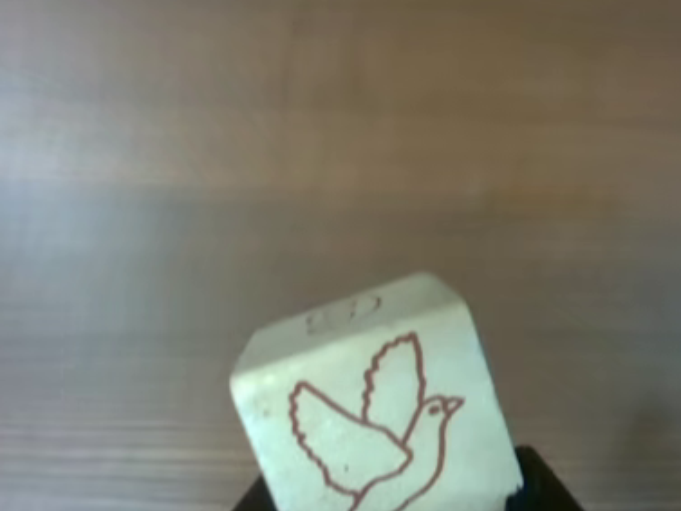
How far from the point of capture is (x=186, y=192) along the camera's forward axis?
0.32 meters

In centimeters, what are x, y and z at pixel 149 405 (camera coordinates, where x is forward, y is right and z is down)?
(31.7, -9.9, 7.9)

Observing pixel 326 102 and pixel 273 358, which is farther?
pixel 326 102

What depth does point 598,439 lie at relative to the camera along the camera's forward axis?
1.042 feet

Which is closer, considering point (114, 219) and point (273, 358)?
point (273, 358)

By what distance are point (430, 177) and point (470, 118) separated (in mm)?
40

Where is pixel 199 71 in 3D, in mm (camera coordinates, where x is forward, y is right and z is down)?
(321, -73, -96)

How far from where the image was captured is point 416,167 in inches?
12.63

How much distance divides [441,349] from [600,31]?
0.32 m

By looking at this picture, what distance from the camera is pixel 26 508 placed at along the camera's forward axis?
1.033ft

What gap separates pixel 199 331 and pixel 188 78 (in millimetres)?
133

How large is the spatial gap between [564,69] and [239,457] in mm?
279

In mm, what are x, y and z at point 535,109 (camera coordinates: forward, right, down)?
(322, 110, -82)

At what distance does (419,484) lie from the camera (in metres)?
0.07

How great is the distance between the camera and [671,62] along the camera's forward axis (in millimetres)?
323

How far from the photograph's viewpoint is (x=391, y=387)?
0.07 metres

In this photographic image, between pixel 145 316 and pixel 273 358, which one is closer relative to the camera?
pixel 273 358

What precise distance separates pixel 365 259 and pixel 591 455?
172mm

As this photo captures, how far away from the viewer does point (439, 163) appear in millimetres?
321

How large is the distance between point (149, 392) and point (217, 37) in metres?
0.19

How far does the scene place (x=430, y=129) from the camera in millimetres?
321
